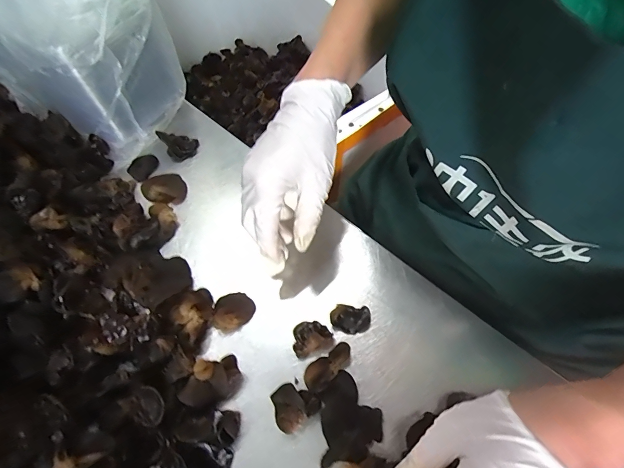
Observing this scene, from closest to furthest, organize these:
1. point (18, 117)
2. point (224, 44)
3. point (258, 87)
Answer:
point (18, 117) < point (258, 87) < point (224, 44)

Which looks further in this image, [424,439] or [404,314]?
[404,314]

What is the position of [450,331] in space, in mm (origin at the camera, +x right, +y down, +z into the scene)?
(124, 87, 319)

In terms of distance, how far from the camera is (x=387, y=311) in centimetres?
33.2

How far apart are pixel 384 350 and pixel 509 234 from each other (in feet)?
0.474

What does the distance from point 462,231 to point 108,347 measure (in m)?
0.315

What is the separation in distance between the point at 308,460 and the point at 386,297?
0.150m

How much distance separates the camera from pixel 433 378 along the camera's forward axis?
30.3 cm

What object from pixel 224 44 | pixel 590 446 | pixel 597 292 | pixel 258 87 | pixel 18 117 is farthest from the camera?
pixel 224 44

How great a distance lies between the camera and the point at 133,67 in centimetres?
36.2

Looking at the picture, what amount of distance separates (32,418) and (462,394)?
0.318 m

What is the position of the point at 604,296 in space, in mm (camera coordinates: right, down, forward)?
(242, 52, 295)

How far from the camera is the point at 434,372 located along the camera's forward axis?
0.305 meters

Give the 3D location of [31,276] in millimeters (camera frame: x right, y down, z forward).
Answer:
(-235, 36, 299)

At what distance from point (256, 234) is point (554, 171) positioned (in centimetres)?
21.2

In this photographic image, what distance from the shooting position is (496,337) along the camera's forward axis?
1.017 feet

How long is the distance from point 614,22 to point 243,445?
0.343 meters

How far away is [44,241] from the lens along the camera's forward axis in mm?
322

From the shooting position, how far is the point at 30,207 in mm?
337

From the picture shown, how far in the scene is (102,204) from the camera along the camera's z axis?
1.191 feet

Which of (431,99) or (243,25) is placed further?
(243,25)

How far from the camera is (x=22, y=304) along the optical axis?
28.5 cm

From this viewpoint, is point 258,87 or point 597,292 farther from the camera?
point 258,87
